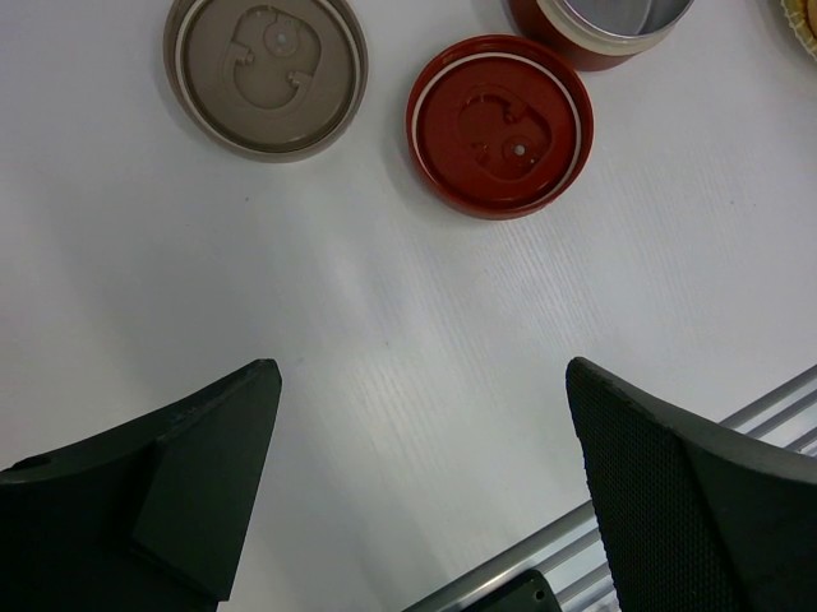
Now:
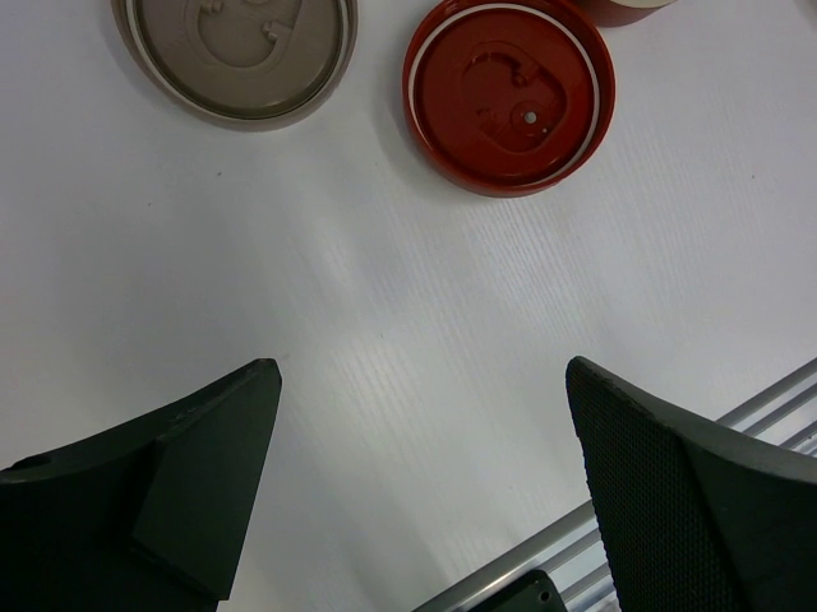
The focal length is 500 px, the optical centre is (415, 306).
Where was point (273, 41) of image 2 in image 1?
[296, 87]
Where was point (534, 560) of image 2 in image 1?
[530, 560]
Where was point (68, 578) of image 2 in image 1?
on the gripper
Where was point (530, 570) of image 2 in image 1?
[526, 570]
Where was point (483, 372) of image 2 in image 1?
[480, 379]
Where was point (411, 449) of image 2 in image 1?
[414, 450]
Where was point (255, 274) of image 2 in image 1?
[276, 287]
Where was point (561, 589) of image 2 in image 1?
[557, 590]
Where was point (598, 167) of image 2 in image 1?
[583, 194]
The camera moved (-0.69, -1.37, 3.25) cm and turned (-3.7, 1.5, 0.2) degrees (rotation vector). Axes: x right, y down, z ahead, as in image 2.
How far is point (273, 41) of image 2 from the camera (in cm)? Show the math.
In image 1: (296, 87)
Lens distortion: small
Without the rotation = (296, 87) rotated by (3.7, -1.5, -0.2) degrees = (277, 46)
Shift in y = 46 - 41 = 5 px, too small to triangulate
Estimated depth ~ 25.8 cm
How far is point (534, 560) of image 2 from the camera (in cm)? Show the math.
In image 1: (530, 560)
Lens distortion: small
Without the rotation = (530, 560) rotated by (3.7, -1.5, -0.2) degrees = (514, 519)
Shift in y = 519 - 560 = -41 px
Pixels from centre = 519 - 306 = 213 px
Depth = (focal length * move down - pixels from centre * move ahead) / shift = (500 * (-1.37) - 213 * 3.25) / (-41) = (-685 - 692.25) / (-41) = -1377.25 / (-41) = 33.6 cm
